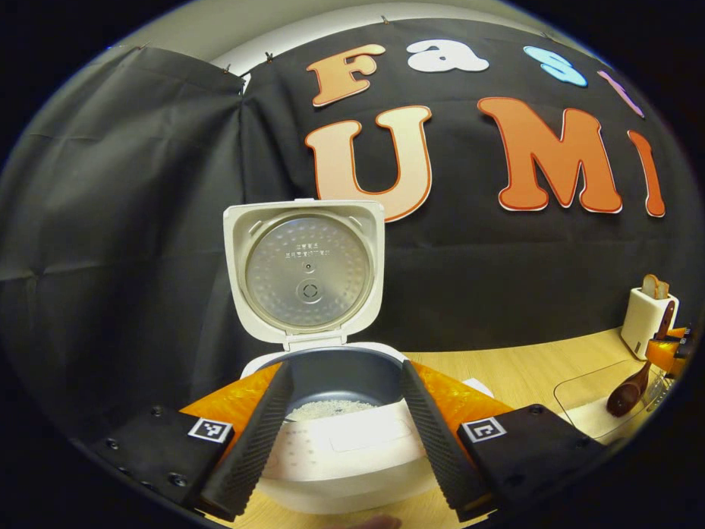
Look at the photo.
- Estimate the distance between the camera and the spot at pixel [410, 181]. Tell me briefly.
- The spot at pixel [410, 181] sits about 48.4cm away.
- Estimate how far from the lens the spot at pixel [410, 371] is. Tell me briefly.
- It's about 13.3cm away.
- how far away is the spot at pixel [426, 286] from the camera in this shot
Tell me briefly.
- Depth: 53.4cm.
